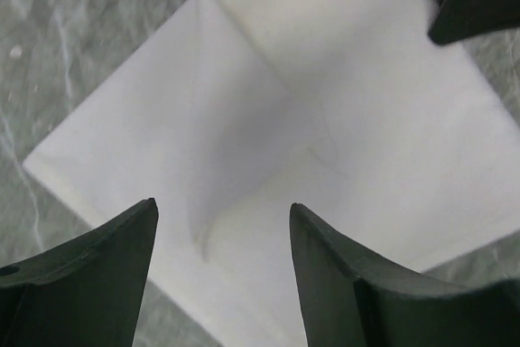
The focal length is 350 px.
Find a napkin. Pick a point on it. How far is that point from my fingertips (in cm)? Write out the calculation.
Where the fingertips would meet: pixel (222, 210), depth ≈ 14.9 cm
Napkin: pixel (296, 84), depth ≈ 23.2 cm
Ahead = object depth - fingertip depth = 23.2 - 14.9 = 8.3 cm
Right of the fingertips ≈ 4.6 cm
Down from the fingertips ≈ -7.3 cm
Straight-line distance = √(ahead² + right² + down²) = √(8.3² + 4.6² + (-7.3)²) = 12.0 cm
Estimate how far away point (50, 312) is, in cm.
6.7
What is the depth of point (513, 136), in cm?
24.5
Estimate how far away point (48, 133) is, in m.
0.233
